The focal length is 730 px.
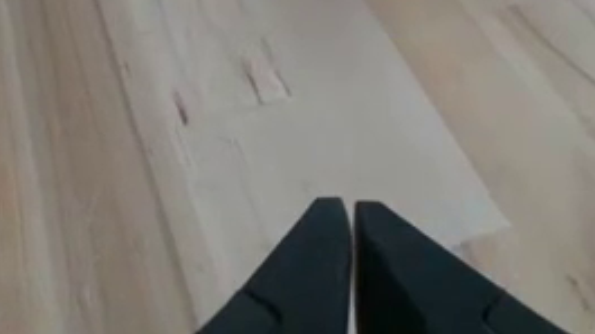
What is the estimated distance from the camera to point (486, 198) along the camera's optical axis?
0.752ft

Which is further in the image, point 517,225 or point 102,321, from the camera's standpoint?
point 517,225

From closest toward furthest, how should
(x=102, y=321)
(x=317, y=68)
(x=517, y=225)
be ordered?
(x=102, y=321) < (x=517, y=225) < (x=317, y=68)

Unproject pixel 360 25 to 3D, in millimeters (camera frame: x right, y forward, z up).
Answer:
(24, 274, 53)

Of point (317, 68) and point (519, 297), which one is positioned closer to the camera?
point (519, 297)

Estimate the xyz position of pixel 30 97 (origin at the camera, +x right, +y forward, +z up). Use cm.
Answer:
(-9.2, 25.0, 2.4)

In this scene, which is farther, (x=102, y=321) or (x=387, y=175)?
(x=387, y=175)

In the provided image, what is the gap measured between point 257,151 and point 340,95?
1.46 inches

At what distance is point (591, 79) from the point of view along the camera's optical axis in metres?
0.26

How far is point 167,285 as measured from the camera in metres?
0.21

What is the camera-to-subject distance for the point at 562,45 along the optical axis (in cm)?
27.0

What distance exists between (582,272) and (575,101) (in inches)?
2.62

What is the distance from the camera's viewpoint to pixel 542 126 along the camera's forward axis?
9.73 inches

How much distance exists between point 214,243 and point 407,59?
100 mm

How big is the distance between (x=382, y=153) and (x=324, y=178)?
2.2 centimetres

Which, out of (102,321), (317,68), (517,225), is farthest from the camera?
(317,68)

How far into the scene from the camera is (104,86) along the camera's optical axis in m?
0.25

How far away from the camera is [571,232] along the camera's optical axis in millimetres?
223

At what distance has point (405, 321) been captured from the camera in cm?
7.6

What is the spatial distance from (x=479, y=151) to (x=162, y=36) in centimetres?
12.0

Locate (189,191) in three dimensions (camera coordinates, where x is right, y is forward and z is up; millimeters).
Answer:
(-33, 229, -7)

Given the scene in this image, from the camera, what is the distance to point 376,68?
0.26 m

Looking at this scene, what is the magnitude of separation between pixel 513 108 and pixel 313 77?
69 millimetres
